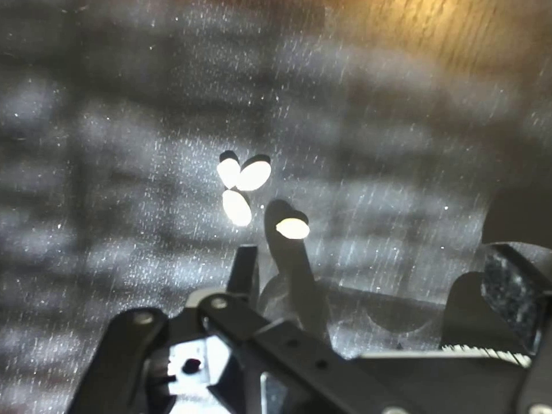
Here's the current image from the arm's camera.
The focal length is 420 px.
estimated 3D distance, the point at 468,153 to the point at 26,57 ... 25.1 centimeters
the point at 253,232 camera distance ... 25.8 centimeters
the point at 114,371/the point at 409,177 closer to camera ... the point at 114,371
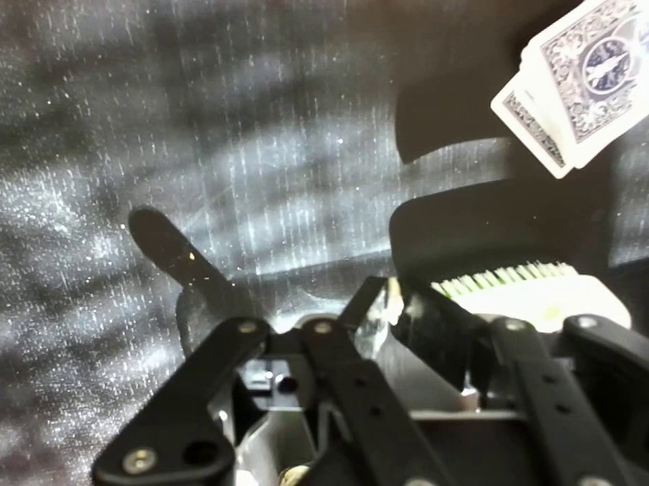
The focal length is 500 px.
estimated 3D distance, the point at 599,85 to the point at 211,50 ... 18.2 centimeters
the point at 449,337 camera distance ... 14.6 centimeters
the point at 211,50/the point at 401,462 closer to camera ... the point at 401,462
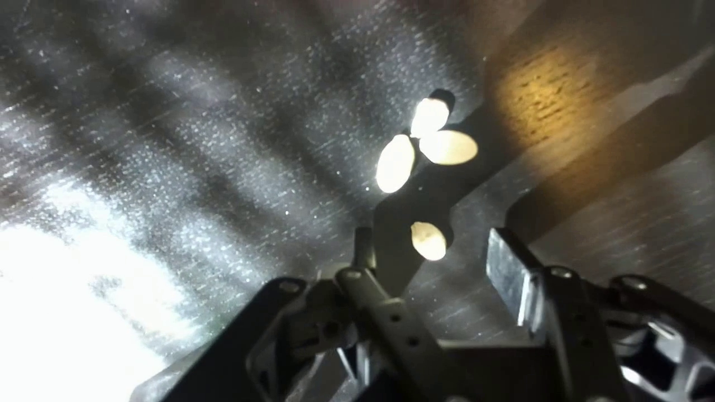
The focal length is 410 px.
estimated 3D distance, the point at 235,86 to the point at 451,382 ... 12.6 centimeters
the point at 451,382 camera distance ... 7.4 centimeters
